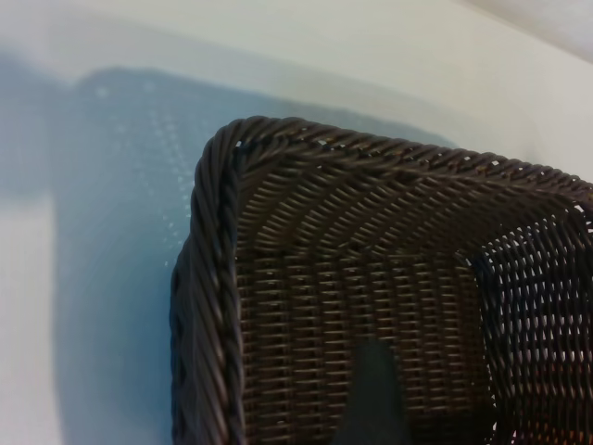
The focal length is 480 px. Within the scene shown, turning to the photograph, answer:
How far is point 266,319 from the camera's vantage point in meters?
0.257

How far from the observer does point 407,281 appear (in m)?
0.318

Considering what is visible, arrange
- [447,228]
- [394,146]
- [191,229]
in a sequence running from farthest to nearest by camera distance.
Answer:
[447,228] > [394,146] > [191,229]

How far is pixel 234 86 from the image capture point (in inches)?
11.10

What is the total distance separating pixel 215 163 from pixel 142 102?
105 millimetres

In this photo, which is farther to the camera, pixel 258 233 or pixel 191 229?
pixel 258 233

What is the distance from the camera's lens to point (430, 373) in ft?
1.028

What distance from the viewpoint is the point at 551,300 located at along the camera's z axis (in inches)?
12.94

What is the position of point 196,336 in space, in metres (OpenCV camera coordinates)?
(-0.033, 0.039, 0.152)

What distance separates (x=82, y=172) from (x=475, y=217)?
222 millimetres

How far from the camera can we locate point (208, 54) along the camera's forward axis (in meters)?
0.275

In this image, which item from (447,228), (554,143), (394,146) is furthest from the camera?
(554,143)

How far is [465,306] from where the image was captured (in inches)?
13.52

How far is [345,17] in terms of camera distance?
348 millimetres

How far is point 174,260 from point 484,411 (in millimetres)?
239

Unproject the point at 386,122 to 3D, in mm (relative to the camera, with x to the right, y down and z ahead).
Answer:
(62, -65, 355)

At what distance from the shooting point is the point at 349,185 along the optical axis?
22.5 cm

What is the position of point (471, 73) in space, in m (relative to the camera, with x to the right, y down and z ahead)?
(0.151, -0.123, 0.433)

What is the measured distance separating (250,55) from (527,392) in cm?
29.0

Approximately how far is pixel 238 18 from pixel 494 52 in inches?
11.13

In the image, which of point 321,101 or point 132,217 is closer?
point 132,217

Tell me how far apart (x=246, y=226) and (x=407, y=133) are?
17.8 centimetres

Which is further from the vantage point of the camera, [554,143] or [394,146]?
[554,143]
